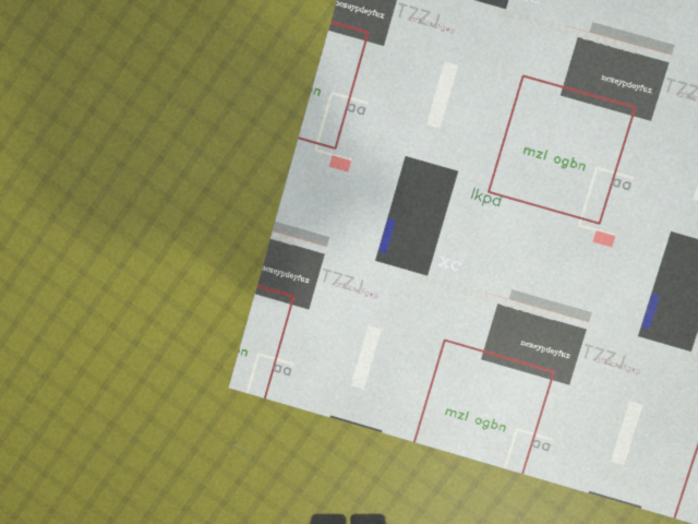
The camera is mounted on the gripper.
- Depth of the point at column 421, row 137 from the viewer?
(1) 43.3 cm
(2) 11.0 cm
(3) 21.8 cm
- 3
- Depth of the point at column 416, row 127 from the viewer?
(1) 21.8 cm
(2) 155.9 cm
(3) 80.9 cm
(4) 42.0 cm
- 1
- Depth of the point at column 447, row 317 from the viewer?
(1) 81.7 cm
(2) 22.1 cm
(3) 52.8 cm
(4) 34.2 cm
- 2
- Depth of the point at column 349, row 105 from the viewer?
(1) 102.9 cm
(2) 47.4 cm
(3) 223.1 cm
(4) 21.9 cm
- 4
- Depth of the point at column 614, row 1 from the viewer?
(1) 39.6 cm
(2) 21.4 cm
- 2
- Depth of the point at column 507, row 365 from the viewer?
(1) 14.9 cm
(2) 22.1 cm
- 2
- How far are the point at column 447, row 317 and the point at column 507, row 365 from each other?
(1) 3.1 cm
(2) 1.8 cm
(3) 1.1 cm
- 1
